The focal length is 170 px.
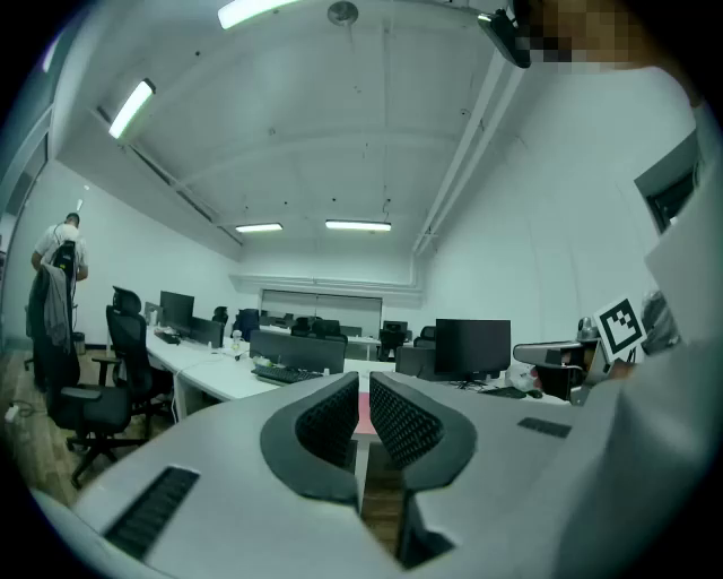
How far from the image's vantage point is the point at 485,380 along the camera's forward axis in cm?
99.9

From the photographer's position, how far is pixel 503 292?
1.44 metres

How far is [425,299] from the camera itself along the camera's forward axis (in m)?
3.91

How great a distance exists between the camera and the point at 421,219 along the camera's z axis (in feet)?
10.59

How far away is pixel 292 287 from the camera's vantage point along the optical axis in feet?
15.01

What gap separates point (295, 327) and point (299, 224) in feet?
8.27

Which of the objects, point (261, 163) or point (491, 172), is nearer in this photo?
point (491, 172)

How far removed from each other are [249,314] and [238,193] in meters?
2.74

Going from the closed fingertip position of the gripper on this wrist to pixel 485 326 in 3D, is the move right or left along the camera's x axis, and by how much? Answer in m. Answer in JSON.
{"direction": "right", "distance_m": 0.830}

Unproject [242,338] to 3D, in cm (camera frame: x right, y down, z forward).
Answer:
(-160.1, 67.7, 192.8)

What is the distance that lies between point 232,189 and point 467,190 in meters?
4.36

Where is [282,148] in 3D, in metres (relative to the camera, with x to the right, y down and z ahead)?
(-1.114, -1.940, 1.844)

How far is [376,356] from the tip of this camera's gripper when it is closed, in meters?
3.93

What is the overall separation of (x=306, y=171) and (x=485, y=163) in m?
2.66

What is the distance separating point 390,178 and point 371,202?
28.43 inches

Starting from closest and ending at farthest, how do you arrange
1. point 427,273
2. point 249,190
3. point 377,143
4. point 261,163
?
point 377,143 < point 261,163 < point 249,190 < point 427,273

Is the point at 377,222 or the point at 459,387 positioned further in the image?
the point at 377,222

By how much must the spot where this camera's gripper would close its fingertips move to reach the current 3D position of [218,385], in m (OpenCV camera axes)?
(-0.768, 0.460, 0.550)

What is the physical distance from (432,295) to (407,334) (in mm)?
1100

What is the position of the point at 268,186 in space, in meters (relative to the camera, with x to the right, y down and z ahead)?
(-1.815, -1.954, 2.725)

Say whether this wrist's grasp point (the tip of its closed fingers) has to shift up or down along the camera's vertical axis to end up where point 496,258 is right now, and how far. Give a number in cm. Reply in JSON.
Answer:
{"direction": "up", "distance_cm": 37.6}

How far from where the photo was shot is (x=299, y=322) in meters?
2.92

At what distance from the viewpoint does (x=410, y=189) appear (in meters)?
2.68

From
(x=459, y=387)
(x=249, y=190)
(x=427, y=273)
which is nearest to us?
(x=459, y=387)

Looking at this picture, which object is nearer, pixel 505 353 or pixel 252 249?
pixel 505 353

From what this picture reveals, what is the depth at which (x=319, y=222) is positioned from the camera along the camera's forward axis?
148.94 inches

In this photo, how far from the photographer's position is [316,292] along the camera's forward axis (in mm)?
4555
